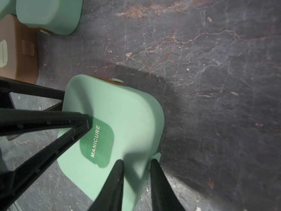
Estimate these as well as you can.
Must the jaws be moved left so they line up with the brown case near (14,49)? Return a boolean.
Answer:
True
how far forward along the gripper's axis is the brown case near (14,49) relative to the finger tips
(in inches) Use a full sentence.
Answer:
The gripper's remaining advance to be level with the brown case near (14,49) is 5 in.
